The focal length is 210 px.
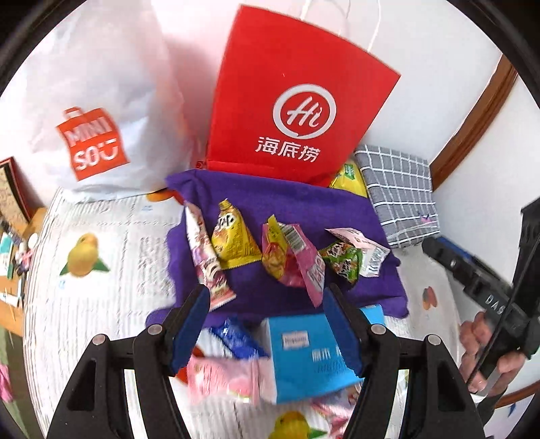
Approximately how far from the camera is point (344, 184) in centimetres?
37.2

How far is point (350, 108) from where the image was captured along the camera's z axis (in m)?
0.226

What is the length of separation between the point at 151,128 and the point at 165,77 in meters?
0.063

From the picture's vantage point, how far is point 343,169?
1.223 feet

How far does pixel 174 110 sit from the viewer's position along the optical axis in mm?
201

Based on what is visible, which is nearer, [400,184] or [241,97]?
[241,97]

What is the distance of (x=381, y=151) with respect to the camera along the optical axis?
39.5 centimetres

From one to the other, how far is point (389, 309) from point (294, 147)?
0.940ft

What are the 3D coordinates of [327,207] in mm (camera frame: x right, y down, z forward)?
(108, -49, 360)

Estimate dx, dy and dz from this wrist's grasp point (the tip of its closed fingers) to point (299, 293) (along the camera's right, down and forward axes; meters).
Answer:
(0.043, 0.043, 0.132)

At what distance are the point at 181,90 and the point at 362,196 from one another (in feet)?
1.255

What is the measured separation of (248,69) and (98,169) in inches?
8.44

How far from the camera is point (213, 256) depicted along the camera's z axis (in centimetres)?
22.6

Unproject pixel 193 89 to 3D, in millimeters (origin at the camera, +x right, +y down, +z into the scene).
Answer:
(-121, -239, 265)

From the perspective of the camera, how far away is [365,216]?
1.174 feet

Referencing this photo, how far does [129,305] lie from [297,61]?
33.2 centimetres

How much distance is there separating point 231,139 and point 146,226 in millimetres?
164

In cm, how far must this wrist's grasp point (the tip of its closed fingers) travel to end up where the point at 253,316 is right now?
8.6

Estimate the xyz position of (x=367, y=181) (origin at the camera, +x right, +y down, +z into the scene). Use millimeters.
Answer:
(201, -106, 370)

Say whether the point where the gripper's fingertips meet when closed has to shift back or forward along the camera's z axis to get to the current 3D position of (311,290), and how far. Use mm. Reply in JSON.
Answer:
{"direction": "forward", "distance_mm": 80}

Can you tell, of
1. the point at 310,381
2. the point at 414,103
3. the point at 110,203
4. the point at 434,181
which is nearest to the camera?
the point at 310,381

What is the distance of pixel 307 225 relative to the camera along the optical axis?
0.331m

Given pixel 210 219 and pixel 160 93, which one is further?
pixel 210 219

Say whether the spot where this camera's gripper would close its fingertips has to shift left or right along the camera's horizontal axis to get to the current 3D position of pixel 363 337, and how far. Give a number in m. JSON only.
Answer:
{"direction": "right", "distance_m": 0.039}

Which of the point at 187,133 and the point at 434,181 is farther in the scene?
the point at 434,181

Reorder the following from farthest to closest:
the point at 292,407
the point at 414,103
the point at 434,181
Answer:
the point at 434,181
the point at 414,103
the point at 292,407

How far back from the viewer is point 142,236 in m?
0.239
